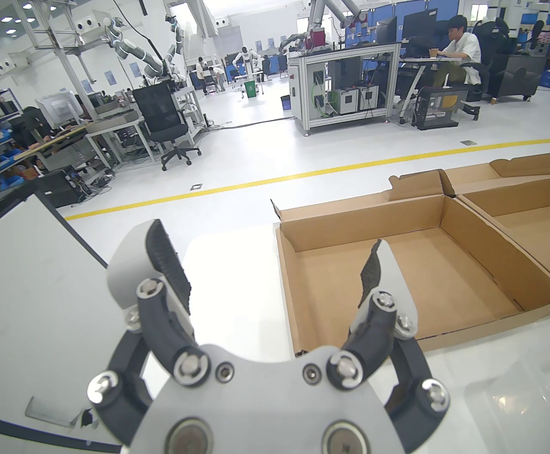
point (436, 131) camera range: 2.35 m
depth at point (178, 235): 1.68 m
line length point (326, 414) to point (178, 235): 1.80 m
camera-to-point (456, 344) distance: 0.23 m
